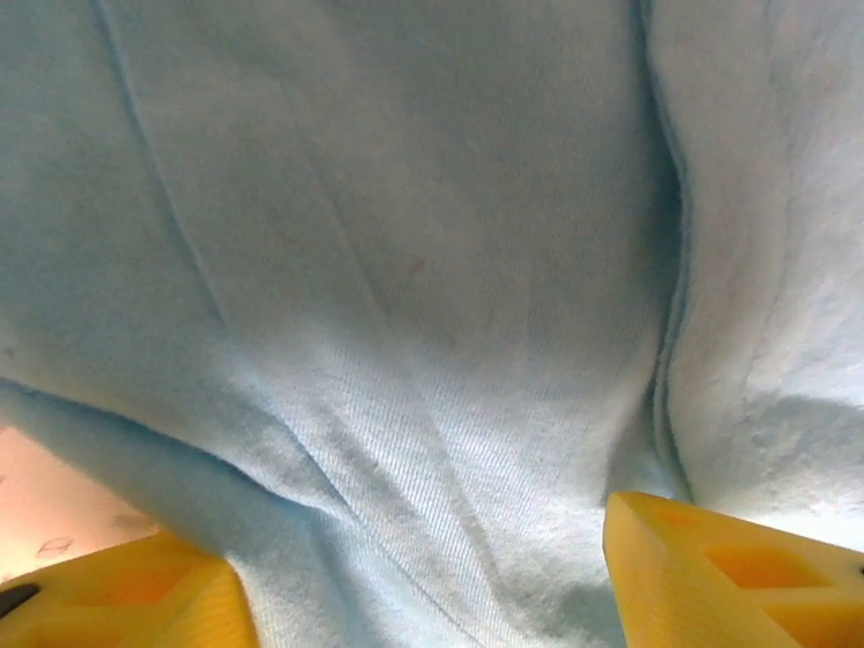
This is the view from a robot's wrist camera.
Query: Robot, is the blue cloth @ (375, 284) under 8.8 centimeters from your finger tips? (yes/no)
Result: yes
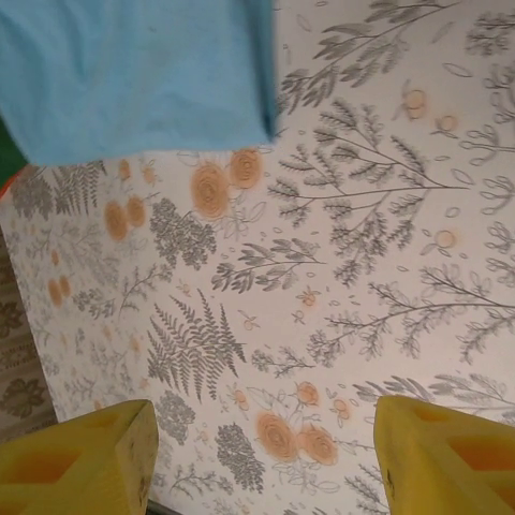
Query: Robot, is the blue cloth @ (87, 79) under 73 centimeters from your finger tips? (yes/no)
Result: yes
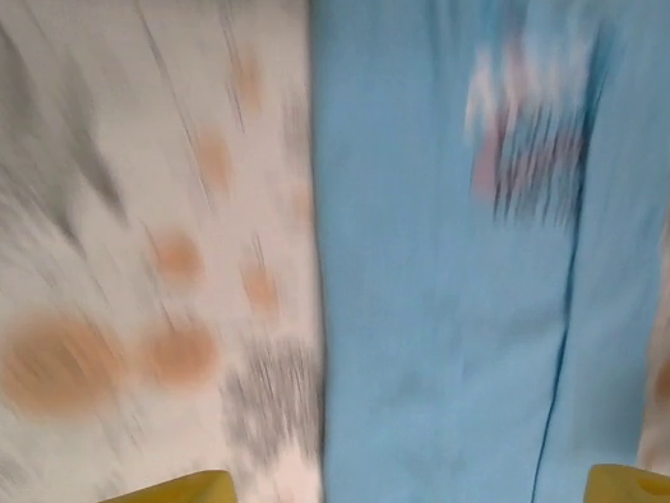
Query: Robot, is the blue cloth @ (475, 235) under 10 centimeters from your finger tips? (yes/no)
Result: no
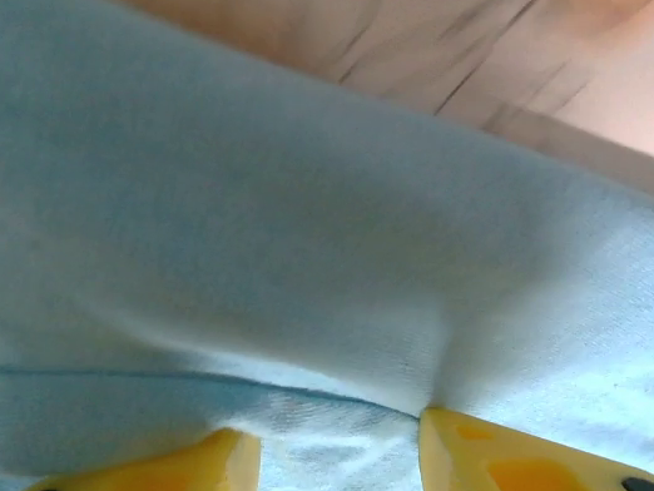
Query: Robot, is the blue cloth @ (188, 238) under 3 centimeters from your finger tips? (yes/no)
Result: no
